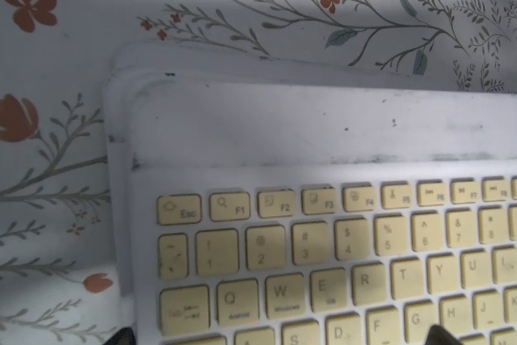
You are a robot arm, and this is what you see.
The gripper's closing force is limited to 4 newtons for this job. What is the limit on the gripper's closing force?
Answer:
The closing force is limited to 4 newtons.
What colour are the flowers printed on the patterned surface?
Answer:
Orange-red
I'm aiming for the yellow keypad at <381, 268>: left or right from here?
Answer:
right
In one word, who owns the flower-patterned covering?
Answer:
Unknown
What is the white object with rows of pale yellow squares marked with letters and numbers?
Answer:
It is a computer keyboard.
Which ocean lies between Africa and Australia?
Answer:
The Indian Ocean lies between Africa and Australia.
